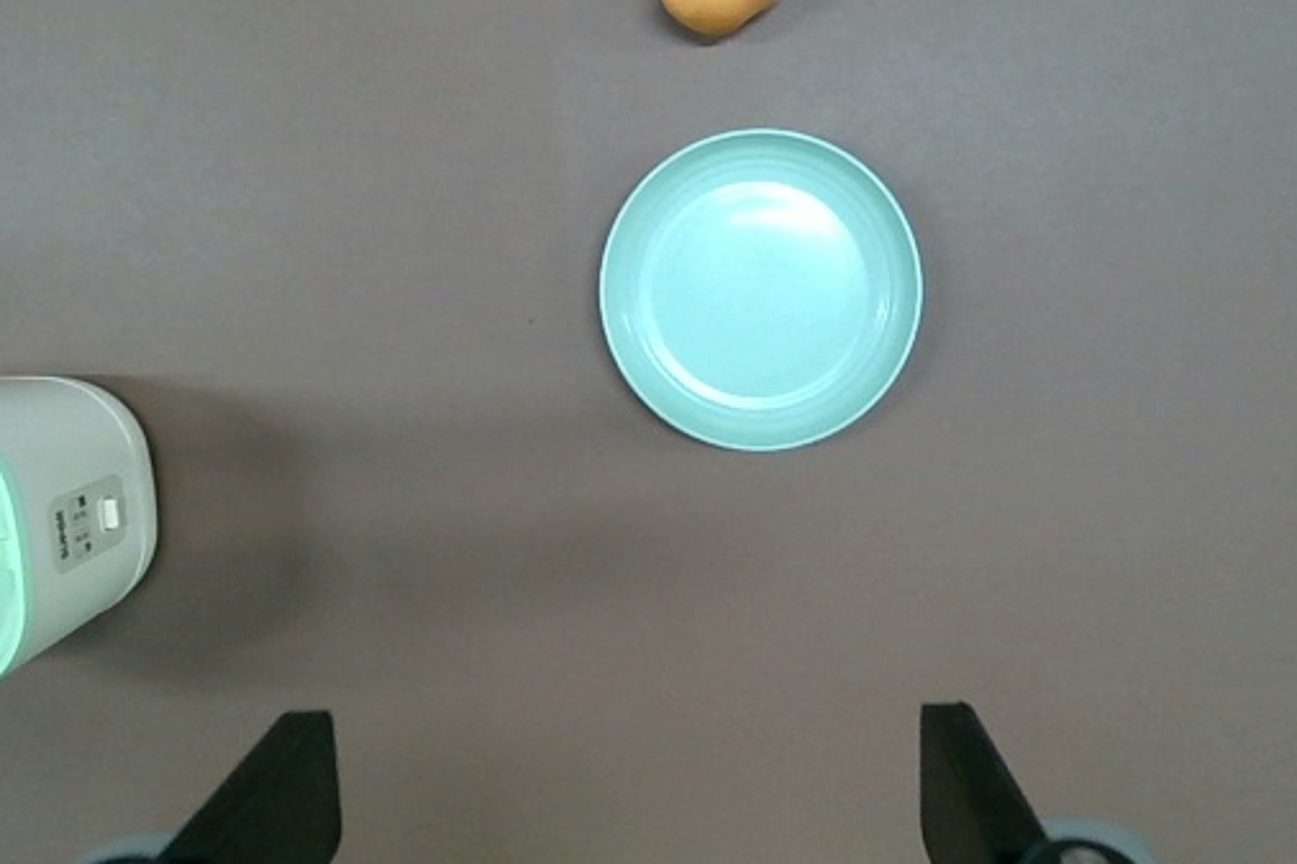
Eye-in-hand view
For the pale green plate at pixel (x=765, y=288) versus the button at pixel (x=108, y=508) in the camera frame, the vertical direction is up.
To be in the horizontal centre of the wrist-camera image, the button at pixel (x=108, y=508) would need to be nudged to the right.
direction to move the pale green plate at pixel (x=765, y=288) to reach the button at pixel (x=108, y=508), left or right: left
